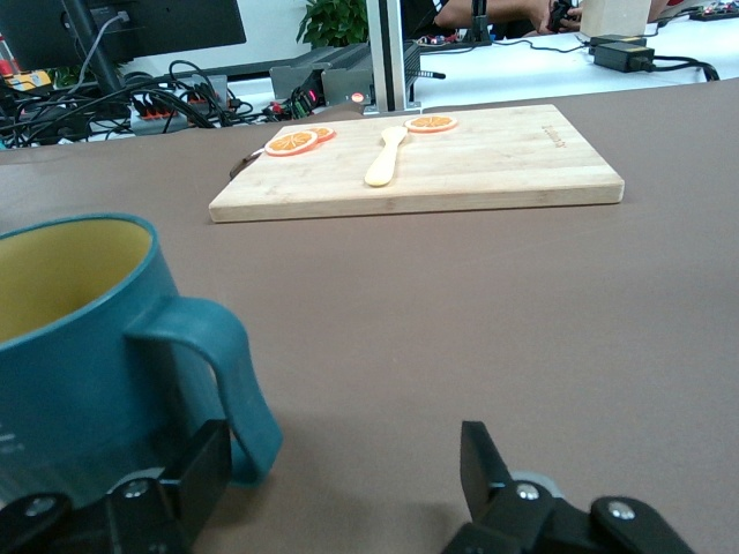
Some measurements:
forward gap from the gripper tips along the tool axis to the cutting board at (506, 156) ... 25 cm
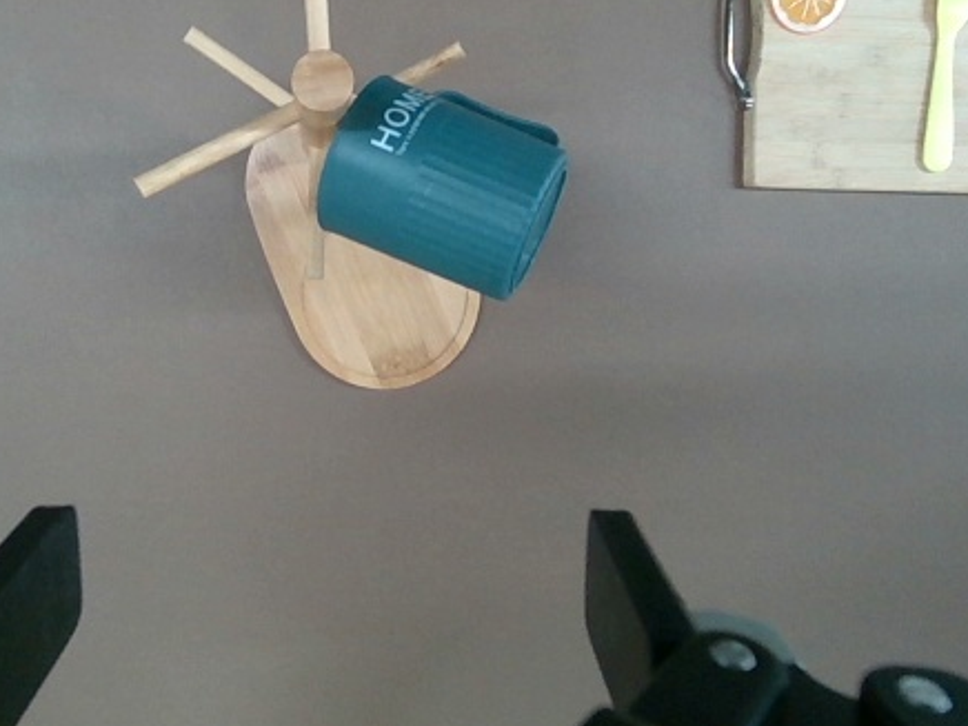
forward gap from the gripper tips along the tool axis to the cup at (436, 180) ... 22 cm
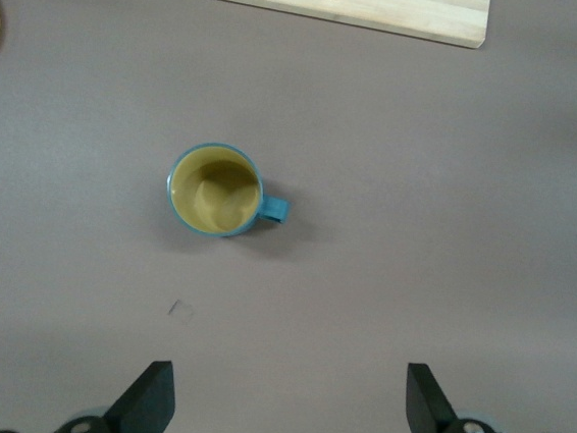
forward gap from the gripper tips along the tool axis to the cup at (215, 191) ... 28 cm
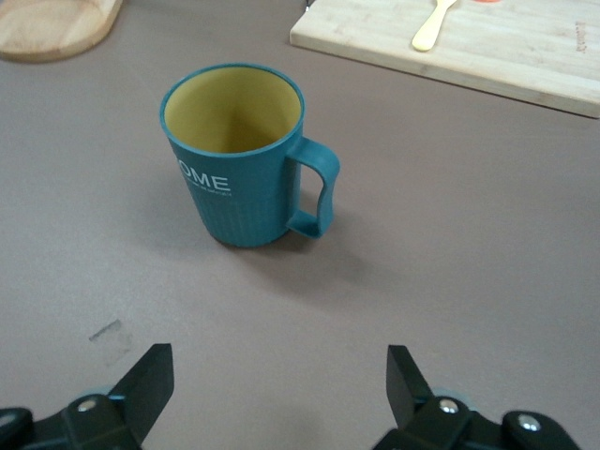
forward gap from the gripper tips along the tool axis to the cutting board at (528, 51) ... 24 cm
